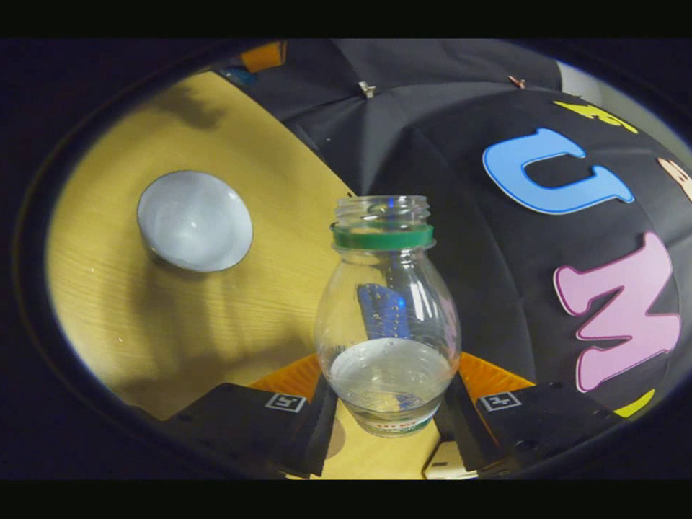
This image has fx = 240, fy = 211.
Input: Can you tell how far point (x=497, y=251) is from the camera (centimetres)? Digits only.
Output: 48.3
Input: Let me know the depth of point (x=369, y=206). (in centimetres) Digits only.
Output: 8.2
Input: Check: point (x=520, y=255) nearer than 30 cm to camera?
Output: No.
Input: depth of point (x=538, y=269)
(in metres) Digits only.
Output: 0.396
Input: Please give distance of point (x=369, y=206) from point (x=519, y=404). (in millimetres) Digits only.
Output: 102
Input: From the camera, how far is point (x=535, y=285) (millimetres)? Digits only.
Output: 390
